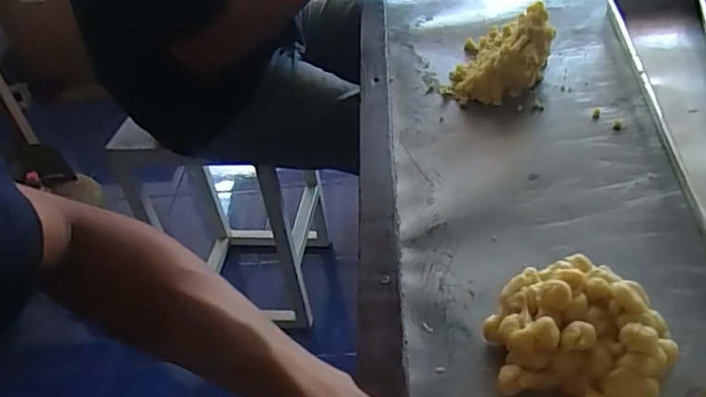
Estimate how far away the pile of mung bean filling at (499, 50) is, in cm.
71.7
